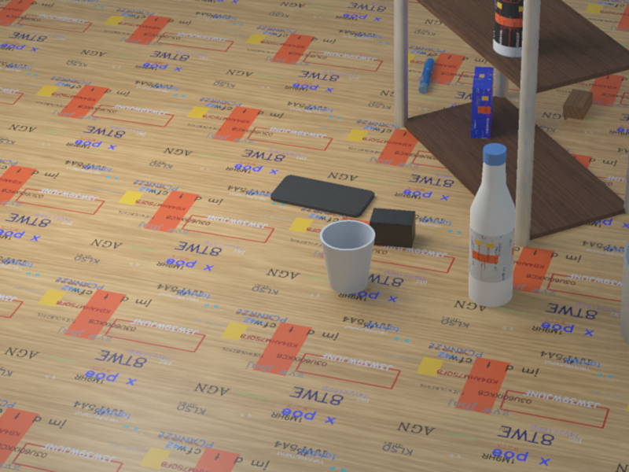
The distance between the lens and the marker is 2.91 m.
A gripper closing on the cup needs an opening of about 0.06 m.
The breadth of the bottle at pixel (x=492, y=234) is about 0.06 m.
